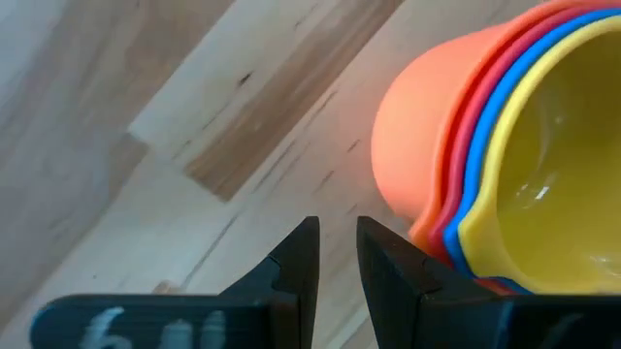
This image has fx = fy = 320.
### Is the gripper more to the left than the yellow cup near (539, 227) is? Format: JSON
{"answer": true}

